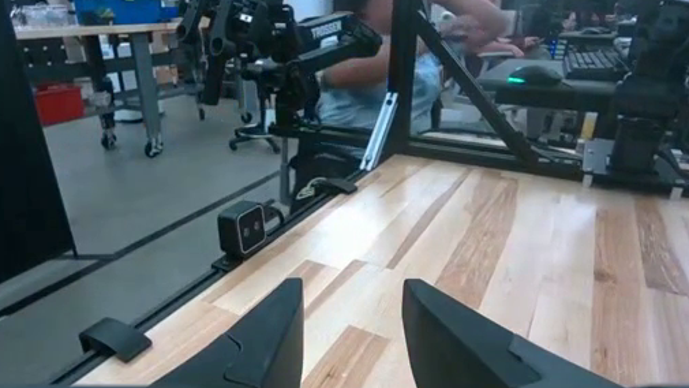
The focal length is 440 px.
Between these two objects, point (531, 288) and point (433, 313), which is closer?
point (433, 313)

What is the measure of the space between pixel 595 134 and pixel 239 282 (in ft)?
2.04

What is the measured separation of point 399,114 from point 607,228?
375 mm

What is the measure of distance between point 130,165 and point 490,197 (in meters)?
2.87

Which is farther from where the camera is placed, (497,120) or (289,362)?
(497,120)

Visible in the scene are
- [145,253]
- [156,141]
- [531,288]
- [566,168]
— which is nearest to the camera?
[531,288]

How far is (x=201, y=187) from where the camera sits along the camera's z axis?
2633mm

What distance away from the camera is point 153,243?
6.504 feet

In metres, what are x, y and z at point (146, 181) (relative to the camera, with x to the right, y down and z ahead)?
(-1.242, -0.082, 2.698)

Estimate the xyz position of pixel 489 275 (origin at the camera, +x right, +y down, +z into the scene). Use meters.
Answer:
(0.143, 0.081, 0.449)

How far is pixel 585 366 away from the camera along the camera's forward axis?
0.34 m

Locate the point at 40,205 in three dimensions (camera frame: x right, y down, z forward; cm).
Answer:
(-114.2, 4.2, 157.3)

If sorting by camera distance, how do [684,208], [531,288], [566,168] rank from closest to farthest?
[531,288] < [684,208] < [566,168]

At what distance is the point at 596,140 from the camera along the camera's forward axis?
2.316 feet

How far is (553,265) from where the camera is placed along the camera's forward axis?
18.47 inches

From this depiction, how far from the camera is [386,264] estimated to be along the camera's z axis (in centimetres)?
46.2

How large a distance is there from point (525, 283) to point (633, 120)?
365 millimetres

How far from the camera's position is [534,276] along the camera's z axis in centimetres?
44.9

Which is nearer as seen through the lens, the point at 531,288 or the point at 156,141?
the point at 531,288

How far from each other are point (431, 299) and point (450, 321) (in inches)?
0.45

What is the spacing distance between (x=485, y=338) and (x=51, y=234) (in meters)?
1.95

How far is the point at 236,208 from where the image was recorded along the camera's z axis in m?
0.46

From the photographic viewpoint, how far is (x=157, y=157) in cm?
312.7
